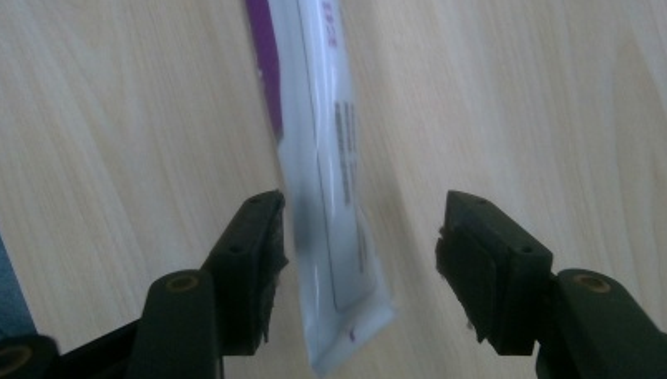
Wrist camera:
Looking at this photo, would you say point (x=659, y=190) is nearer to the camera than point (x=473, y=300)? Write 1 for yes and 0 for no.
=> 0
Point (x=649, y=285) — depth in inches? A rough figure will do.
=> 6 inches
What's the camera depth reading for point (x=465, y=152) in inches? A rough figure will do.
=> 6 inches
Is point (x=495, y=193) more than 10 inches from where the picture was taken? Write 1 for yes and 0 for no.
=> 0
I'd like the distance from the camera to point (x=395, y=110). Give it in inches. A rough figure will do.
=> 5 inches
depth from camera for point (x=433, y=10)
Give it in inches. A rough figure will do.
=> 5 inches
